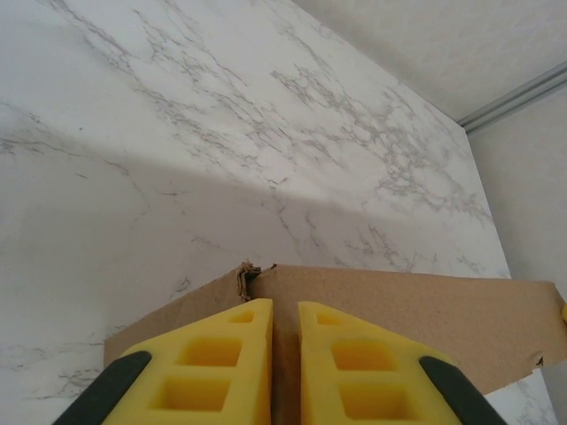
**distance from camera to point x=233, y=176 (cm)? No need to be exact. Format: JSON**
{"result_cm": 31}

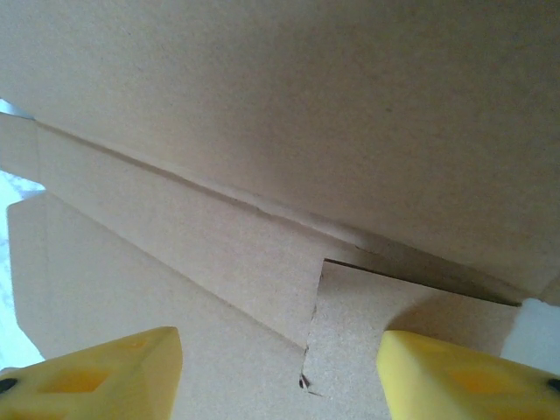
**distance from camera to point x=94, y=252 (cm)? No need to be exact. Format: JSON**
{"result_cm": 21}

